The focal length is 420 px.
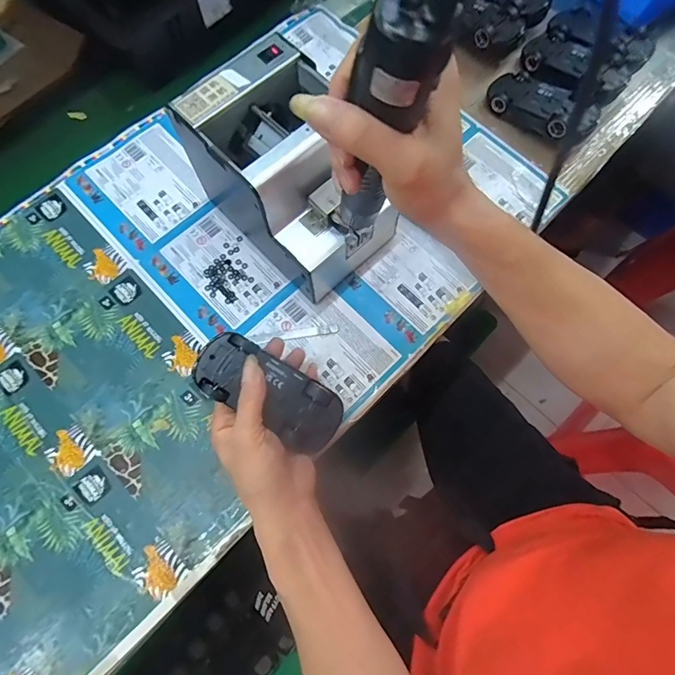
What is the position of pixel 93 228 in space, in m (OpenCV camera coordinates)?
(-0.285, -0.127, 0.499)

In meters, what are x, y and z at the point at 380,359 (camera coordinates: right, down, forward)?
(0.046, 0.023, 0.446)

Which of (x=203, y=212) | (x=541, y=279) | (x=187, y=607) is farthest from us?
(x=187, y=607)

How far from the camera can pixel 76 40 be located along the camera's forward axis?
578 mm

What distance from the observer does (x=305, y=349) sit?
0.449 meters

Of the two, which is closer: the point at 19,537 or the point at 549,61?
the point at 19,537

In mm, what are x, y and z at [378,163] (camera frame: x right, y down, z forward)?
(22, -92, 223)

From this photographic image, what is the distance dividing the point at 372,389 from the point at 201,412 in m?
0.176

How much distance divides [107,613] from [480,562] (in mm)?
371

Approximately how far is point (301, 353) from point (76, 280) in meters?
0.281

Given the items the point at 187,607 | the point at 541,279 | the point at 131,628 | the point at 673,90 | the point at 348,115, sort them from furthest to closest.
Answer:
the point at 187,607 > the point at 673,90 > the point at 131,628 > the point at 541,279 > the point at 348,115

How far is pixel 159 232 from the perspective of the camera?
0.497 meters

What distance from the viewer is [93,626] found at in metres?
0.377

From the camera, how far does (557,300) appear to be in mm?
305

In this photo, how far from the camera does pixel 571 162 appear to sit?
52.0 centimetres

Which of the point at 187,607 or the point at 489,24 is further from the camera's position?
the point at 187,607

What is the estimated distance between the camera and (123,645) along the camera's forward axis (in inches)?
14.61

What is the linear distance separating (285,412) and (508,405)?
43.8cm

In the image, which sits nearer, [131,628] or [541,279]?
[541,279]

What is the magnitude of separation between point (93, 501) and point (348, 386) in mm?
267

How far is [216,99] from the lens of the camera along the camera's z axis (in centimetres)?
36.7

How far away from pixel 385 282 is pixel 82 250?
349mm

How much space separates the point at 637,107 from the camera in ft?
1.834
